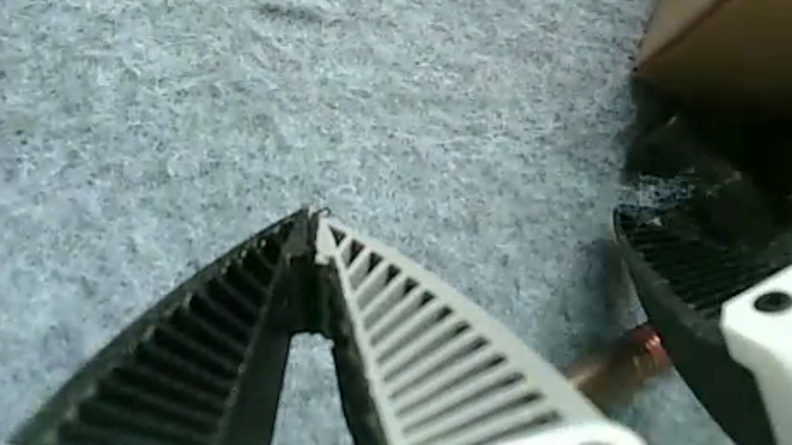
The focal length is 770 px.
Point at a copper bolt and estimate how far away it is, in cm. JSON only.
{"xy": [611, 373], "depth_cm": 15.7}
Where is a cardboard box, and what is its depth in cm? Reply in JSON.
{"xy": [753, 31], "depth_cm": 15.7}
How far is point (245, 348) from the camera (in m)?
0.099
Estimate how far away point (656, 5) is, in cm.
20.0
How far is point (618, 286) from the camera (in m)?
0.172
